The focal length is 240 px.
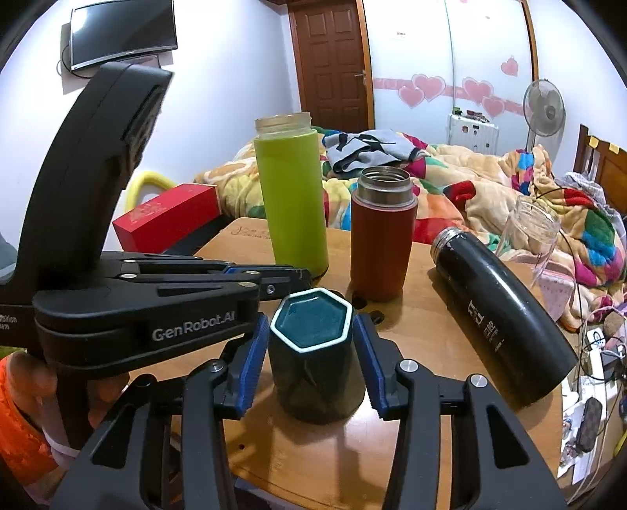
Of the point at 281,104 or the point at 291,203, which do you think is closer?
the point at 291,203

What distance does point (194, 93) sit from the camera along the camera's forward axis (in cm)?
122.7

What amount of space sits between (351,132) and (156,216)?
2585 mm

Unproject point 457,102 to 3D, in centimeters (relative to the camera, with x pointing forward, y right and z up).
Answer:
(138.6, 122.7, 129.7)

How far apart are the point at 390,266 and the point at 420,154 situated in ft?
2.177

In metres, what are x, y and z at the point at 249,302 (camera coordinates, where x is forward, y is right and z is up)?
(0.094, -0.024, -0.017)

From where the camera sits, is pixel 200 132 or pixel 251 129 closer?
pixel 200 132

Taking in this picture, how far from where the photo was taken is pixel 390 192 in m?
0.177

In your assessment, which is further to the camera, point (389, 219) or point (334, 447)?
point (389, 219)

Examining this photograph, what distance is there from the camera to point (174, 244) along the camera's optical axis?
21.11 inches

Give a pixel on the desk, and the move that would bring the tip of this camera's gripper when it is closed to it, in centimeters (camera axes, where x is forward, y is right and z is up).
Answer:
(423, 337), offset (7.6, 10.9, -3.7)

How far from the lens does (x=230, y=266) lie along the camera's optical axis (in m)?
0.137

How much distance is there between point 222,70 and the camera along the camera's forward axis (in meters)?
1.364

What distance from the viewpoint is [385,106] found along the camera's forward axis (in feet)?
5.624

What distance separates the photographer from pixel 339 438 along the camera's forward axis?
0.144 meters

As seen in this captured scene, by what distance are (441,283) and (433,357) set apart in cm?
10.1

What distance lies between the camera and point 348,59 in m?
1.920

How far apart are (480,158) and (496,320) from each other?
94.6cm
